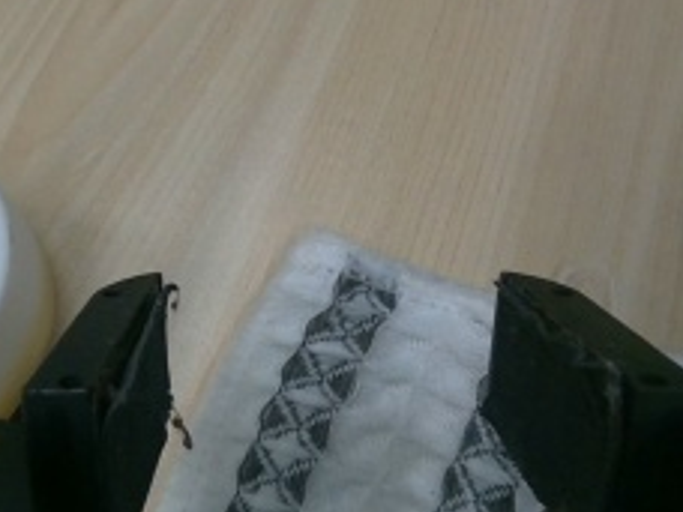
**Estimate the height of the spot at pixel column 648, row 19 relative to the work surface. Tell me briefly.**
Its height is 0.0 inches.

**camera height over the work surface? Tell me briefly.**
It's 5.2 inches up.

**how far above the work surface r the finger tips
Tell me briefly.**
I'd estimate 1.0 inches.

